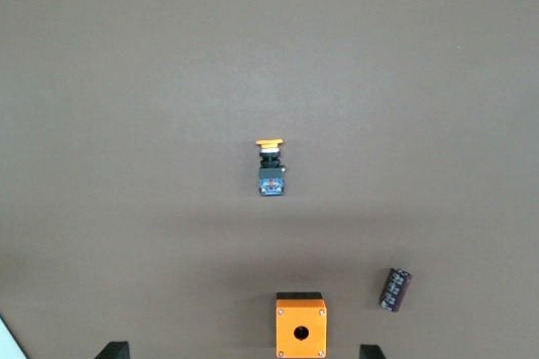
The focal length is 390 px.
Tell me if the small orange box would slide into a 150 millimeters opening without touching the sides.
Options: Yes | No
Yes
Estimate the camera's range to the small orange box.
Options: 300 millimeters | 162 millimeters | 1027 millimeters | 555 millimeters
555 millimeters
